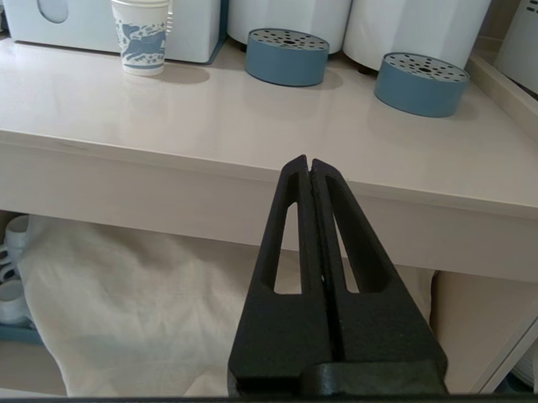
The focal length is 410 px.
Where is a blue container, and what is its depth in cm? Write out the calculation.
Location: (421, 83)
Endpoints: (378, 74), (461, 96)
Size in pixels = √((461 - 378)² + (96 - 74)²) = 86 px
Real size ≈ 11.3 cm
Depth = focal length · real size / size in pixels = 410 · 11.3 / 86 = 53.9 cm
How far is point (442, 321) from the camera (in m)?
0.691
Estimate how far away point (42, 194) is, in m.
0.419
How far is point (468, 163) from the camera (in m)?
0.440
